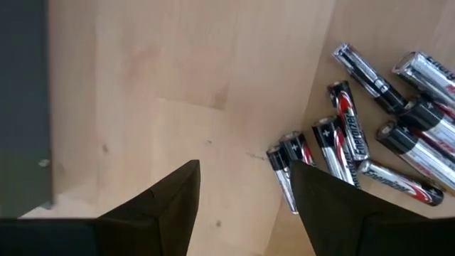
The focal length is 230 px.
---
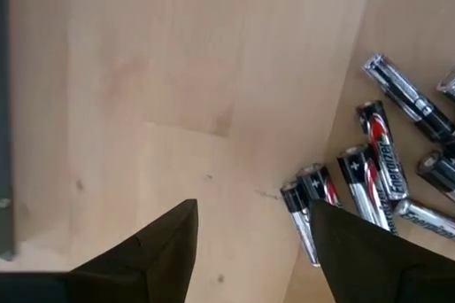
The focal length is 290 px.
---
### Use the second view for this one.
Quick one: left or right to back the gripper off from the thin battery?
left

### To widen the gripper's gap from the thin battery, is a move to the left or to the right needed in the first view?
left

